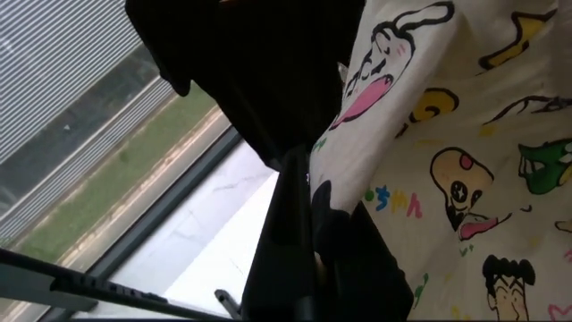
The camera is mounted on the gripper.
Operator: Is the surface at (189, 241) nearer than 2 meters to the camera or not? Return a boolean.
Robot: True
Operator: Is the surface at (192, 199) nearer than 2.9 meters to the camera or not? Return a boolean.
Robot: True
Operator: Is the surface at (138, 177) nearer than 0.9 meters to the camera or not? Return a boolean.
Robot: False
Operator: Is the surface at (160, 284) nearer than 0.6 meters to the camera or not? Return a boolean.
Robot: False
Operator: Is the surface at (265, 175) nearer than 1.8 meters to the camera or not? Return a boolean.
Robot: True
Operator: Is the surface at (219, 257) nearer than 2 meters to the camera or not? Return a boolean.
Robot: True
